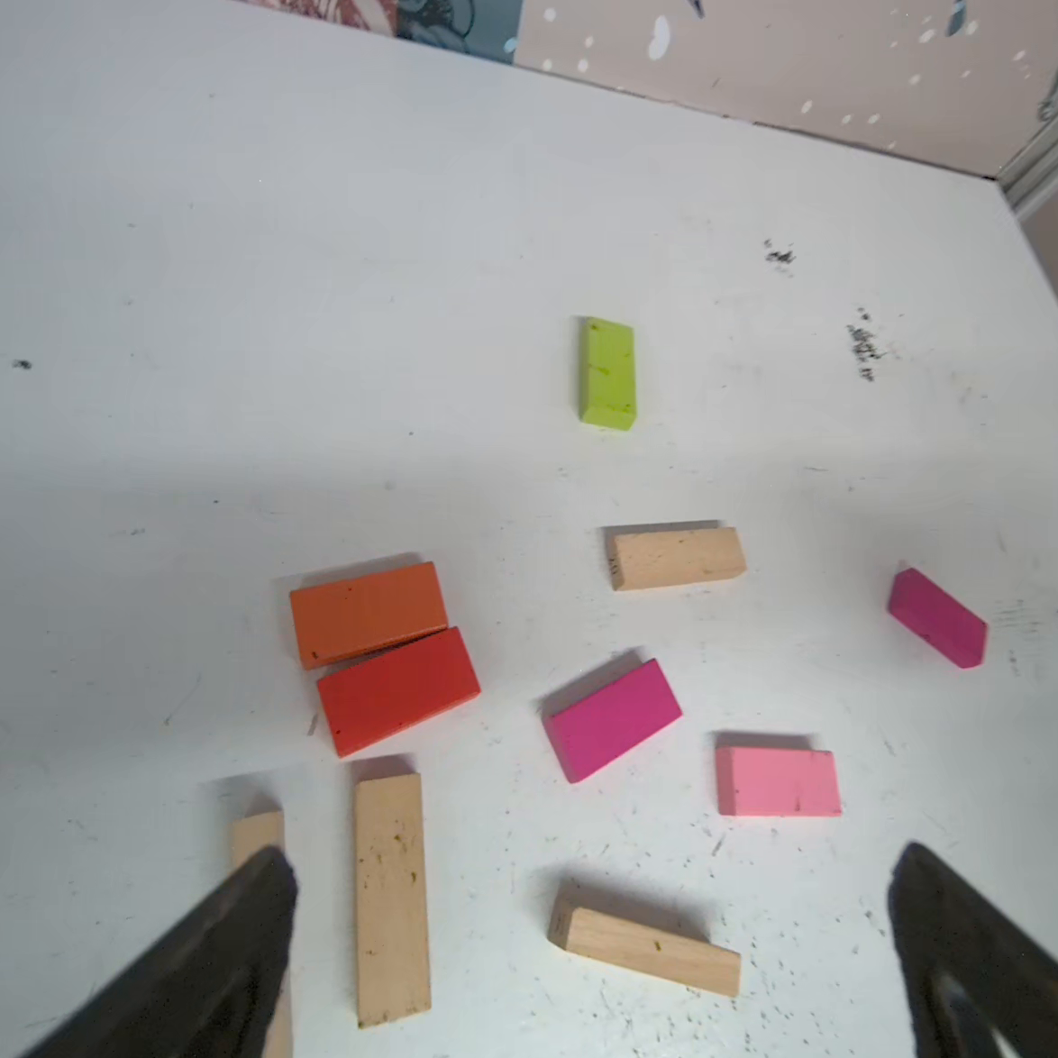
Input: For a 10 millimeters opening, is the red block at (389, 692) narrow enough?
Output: No.
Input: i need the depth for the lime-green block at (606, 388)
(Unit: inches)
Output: 13.6 inches.
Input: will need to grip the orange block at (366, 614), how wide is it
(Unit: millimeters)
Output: 30 millimeters.
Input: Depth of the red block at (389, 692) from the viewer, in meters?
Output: 0.250 meters.
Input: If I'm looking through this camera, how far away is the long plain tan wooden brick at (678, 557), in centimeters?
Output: 32.1 centimeters.
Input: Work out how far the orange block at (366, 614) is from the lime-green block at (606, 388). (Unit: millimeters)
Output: 173 millimeters.
